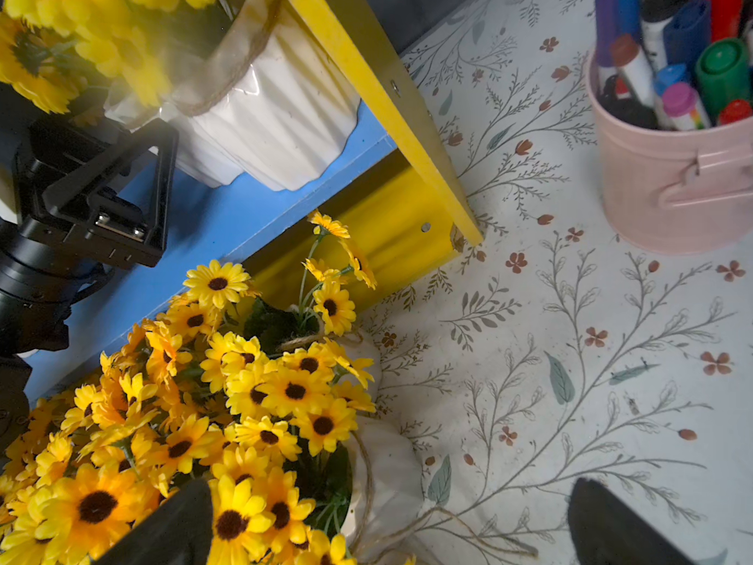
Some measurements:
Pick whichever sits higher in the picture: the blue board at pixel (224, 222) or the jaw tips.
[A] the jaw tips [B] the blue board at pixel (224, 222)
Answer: [B] the blue board at pixel (224, 222)
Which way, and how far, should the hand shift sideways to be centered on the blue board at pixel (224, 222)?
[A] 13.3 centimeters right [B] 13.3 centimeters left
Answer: [B] 13.3 centimeters left
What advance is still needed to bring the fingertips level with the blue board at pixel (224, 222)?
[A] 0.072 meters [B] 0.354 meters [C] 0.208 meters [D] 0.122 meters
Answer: [C] 0.208 meters
